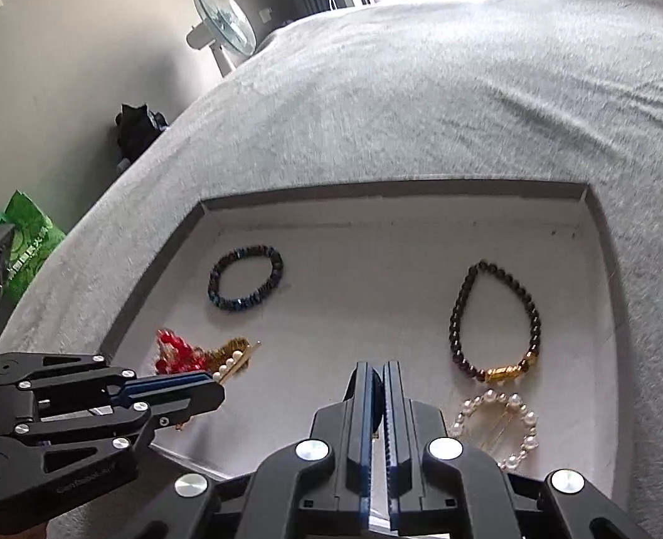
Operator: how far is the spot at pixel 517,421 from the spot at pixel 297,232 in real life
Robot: 20.3 centimeters
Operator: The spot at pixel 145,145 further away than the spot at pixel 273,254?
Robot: Yes
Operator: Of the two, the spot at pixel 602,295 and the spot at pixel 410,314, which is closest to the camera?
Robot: The spot at pixel 602,295
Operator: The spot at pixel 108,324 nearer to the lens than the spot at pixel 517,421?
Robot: No
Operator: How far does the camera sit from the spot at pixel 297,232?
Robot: 29.0 centimeters
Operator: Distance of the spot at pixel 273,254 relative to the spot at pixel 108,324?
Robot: 17.6 centimeters
